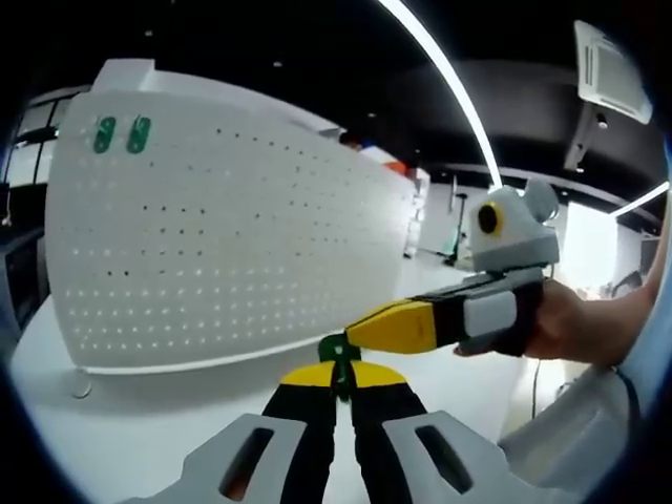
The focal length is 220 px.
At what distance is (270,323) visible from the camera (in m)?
0.341

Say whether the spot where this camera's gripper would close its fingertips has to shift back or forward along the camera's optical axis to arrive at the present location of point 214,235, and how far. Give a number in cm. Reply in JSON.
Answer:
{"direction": "forward", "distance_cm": 12.6}

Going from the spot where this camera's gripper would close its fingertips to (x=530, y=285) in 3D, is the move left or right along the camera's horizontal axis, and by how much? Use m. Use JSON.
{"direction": "right", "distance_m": 0.121}

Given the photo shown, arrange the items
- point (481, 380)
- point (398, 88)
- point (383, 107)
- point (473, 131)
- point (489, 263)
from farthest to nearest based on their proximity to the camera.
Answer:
point (473, 131), point (383, 107), point (398, 88), point (481, 380), point (489, 263)

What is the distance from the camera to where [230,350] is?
0.975ft

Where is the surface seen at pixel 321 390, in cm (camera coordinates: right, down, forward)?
(-0.7, 5.4, 7.9)

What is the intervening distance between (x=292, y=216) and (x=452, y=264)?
201.7 centimetres

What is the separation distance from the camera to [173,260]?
21.8 cm

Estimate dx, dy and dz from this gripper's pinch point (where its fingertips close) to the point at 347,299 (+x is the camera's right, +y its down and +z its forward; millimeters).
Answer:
(18, 39, 333)

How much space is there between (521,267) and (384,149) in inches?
172.14

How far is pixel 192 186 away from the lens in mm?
215

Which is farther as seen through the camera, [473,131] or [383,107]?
[473,131]

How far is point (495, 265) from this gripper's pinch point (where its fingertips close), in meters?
0.134

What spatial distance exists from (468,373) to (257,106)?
10.119 feet

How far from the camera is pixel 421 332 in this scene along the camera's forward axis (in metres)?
0.107

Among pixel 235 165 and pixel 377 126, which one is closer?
pixel 235 165

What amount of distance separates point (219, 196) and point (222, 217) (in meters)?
0.027

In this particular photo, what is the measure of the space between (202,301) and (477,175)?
19.452ft

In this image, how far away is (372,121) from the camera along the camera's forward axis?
9.702 feet

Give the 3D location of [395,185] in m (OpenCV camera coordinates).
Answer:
(0.128, -0.164, 0.482)

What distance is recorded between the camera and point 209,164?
0.221m

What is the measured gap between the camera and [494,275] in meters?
0.144

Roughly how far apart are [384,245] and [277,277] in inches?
10.63

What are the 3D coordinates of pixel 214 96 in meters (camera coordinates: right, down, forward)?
(-1.461, -1.880, 1.793)

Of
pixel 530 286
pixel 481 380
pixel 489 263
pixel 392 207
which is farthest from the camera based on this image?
pixel 392 207

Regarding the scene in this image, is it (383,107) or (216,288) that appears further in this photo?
(383,107)

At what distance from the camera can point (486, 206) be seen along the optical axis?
0.144 meters
